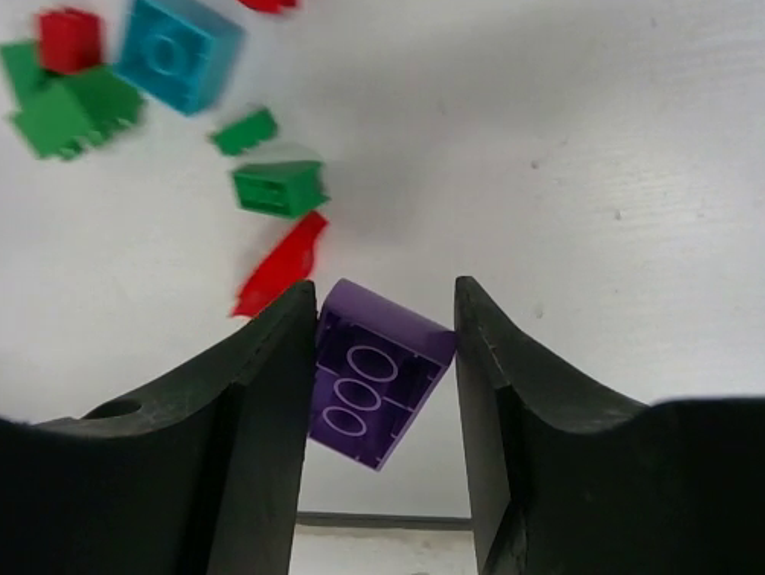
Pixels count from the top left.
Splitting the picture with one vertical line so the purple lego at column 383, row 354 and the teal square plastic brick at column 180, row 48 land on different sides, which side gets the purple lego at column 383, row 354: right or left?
Right.

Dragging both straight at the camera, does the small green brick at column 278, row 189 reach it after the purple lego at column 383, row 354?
Yes.

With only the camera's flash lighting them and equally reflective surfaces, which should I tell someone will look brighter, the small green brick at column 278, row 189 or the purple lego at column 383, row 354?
The purple lego.

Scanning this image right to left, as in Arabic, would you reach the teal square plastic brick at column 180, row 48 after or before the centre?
After.

